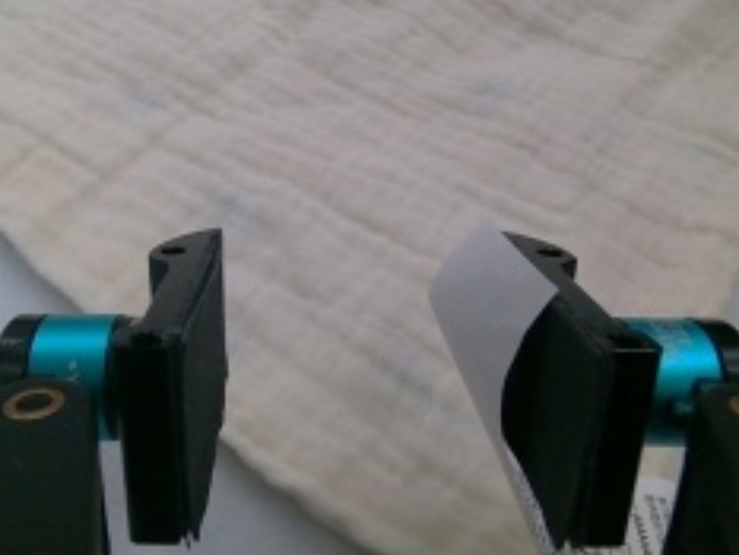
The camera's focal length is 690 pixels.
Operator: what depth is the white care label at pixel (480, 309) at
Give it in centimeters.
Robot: 9.9 cm
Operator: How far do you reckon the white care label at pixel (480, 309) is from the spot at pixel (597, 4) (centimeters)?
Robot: 18.5 cm
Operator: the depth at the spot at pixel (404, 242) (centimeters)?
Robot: 16.9 cm
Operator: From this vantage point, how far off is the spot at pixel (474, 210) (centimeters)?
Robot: 17.8 cm
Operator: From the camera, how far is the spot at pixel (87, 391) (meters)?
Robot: 0.069 m
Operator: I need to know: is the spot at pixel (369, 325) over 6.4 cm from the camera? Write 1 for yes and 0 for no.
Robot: 1
